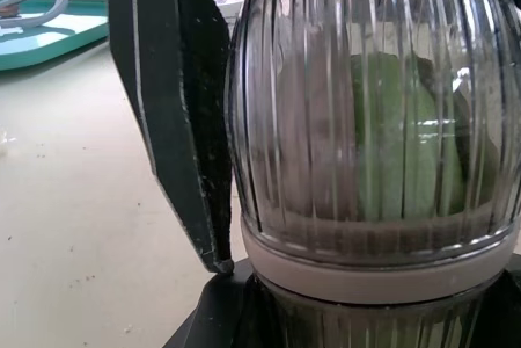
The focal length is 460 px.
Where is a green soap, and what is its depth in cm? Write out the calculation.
Position in the image: (398, 156)
Opposite edges: (356, 138), (454, 133)
Span in pixels = sqrt((454 - 356)^2 + (138 - 133)^2) = 98 px
Actual span: about 1.3 cm
Distance = focal length * actual span / span in pixels = 460 * 1.3 / 98 = 6.1 cm
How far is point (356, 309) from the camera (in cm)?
6.5
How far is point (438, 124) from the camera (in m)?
0.058
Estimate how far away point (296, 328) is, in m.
0.073
